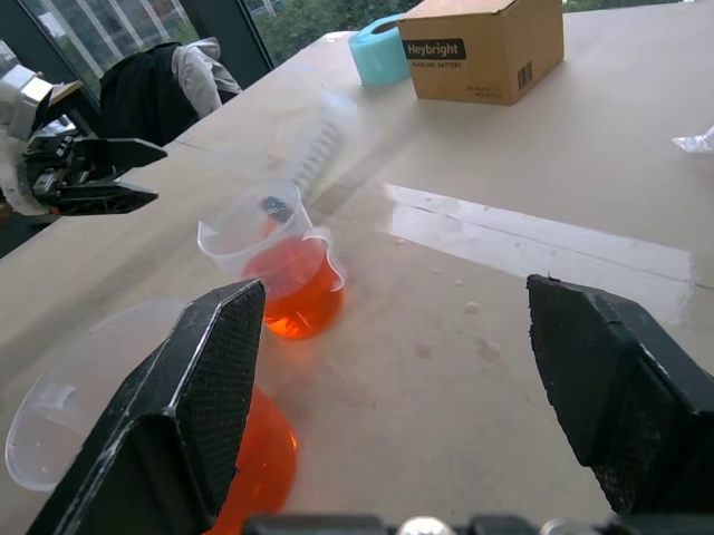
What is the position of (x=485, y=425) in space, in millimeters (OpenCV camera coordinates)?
(69, 80, 225)

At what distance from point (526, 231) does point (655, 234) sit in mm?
75

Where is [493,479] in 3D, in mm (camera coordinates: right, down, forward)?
(67, 100, 206)

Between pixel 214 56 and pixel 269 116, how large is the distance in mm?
606

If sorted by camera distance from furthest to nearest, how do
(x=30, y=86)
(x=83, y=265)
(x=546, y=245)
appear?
(x=83, y=265) > (x=30, y=86) > (x=546, y=245)

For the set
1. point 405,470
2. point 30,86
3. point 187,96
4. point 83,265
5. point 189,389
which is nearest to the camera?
point 189,389

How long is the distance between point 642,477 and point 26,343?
53.8cm

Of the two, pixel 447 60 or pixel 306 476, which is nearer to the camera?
pixel 306 476

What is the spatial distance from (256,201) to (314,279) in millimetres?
76

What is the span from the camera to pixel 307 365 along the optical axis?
0.973 feet

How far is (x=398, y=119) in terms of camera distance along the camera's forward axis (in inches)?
19.30

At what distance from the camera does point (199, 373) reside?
0.214 ft

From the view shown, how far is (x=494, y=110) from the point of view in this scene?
43.2 cm

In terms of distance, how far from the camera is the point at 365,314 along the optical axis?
1.009 feet

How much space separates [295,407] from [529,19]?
39.5 centimetres

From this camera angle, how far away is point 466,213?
34.1cm

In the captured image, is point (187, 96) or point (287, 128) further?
point (187, 96)

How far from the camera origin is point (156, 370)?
2.52 inches

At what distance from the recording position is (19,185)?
359 mm

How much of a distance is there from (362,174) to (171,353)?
1.273 ft

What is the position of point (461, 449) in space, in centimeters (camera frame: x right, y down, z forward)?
(5.5, 9.1, 22.1)

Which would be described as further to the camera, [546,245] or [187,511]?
[546,245]

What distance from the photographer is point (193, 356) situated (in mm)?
65
